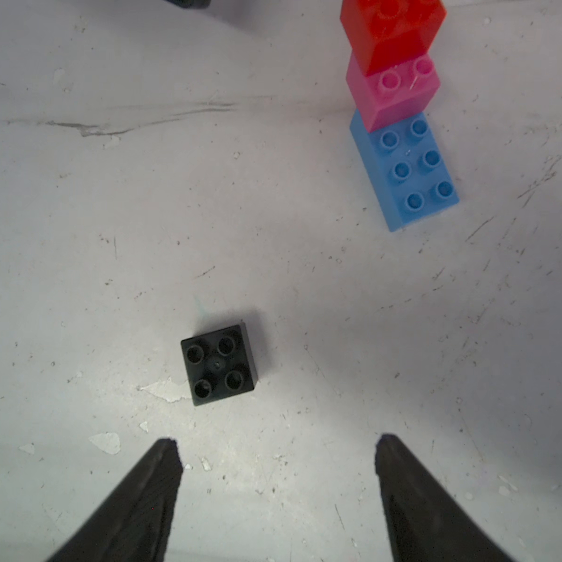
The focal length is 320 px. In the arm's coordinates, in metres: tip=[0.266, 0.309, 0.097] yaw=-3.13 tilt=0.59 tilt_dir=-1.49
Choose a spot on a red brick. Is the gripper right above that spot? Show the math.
Red brick: pixel (389, 34)
Spot straight below the gripper: (282, 393)
Offset right in the picture ≈ 0.047 m
Offset up in the picture ≈ 0.147 m
Picture right, in the arm's axes = (cos(yaw), sin(yaw)) = (cos(-3.13), sin(-3.13)) = (-1.000, -0.012)
Picture up, in the arm's axes = (-sin(yaw), cos(yaw)) = (0.012, -1.000)
Move = offset right × picture right + offset up × picture up = 0.047 × (-1.000, -0.012) + 0.147 × (0.012, -1.000) = (-0.045, -0.148) m
Goal = tip + move = (0.266, 0.309) + (-0.045, -0.148) = (0.221, 0.161) m
Length of the move = √((-0.045)² + (-0.148)²) = 0.155 m
Lined up (within 0.02 m)? 0.155 ≥ 0.02, so no
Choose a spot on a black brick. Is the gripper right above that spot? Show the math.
Black brick: pixel (219, 366)
Spot straight below the gripper: (282, 393)
Offset right in the picture ≈ -0.031 m
Offset up in the picture ≈ 0.016 m
Picture right, in the arm's axes = (cos(yaw), sin(yaw)) = (cos(-3.13), sin(-3.13)) = (-1.000, -0.012)
Picture up, in the arm's axes = (-sin(yaw), cos(yaw)) = (0.012, -1.000)
Move = offset right × picture right + offset up × picture up = -0.031 × (-1.000, -0.012) + 0.016 × (0.012, -1.000) = (0.031, -0.016) m
Goal = tip + move = (0.266, 0.309) + (0.031, -0.016) = (0.297, 0.293) m
Length of the move = √(0.031² + (-0.016)²) = 0.035 m
Lined up (within 0.02 m)? 0.035 ≥ 0.02, so no
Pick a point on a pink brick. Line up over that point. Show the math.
Pink brick: pixel (391, 93)
Spot straight below the gripper: (282, 393)
Offset right in the picture ≈ 0.051 m
Offset up in the picture ≈ 0.133 m
Picture right, in the arm's axes = (cos(yaw), sin(yaw)) = (cos(-3.13), sin(-3.13)) = (-1.000, -0.012)
Picture up, in the arm's axes = (-sin(yaw), cos(yaw)) = (0.012, -1.000)
Move = offset right × picture right + offset up × picture up = 0.051 × (-1.000, -0.012) + 0.133 × (0.012, -1.000) = (-0.049, -0.134) m
Goal = tip + move = (0.266, 0.309) + (-0.049, -0.134) = (0.217, 0.175) m
Length of the move = √((-0.049)² + (-0.134)²) = 0.143 m
Lined up before the move (within 0.02 m)? 0.143 ≥ 0.02, so no
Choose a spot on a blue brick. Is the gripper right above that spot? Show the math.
Blue brick: pixel (406, 170)
Spot straight below the gripper: (282, 393)
Offset right in the picture ≈ 0.064 m
Offset up in the picture ≈ 0.109 m
Picture right, in the arm's axes = (cos(yaw), sin(yaw)) = (cos(-3.13), sin(-3.13)) = (-1.000, -0.012)
Picture up, in the arm's axes = (-sin(yaw), cos(yaw)) = (0.012, -1.000)
Move = offset right × picture right + offset up × picture up = 0.064 × (-1.000, -0.012) + 0.109 × (0.012, -1.000) = (-0.063, -0.110) m
Goal = tip + move = (0.266, 0.309) + (-0.063, -0.110) = (0.203, 0.199) m
Length of the move = √((-0.063)² + (-0.110)²) = 0.127 m
Lined up (within 0.02 m)? 0.127 ≥ 0.02, so no
